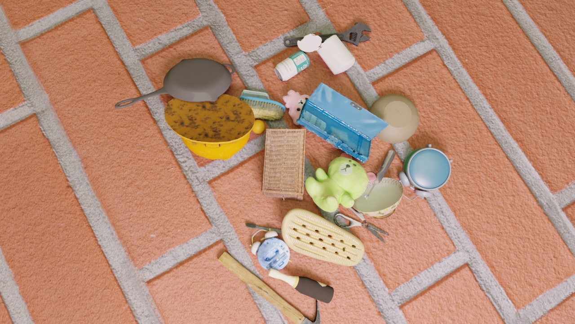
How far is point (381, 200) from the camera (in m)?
1.12
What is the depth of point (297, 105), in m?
1.18
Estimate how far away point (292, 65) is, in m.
1.20
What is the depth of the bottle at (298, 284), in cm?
110.6
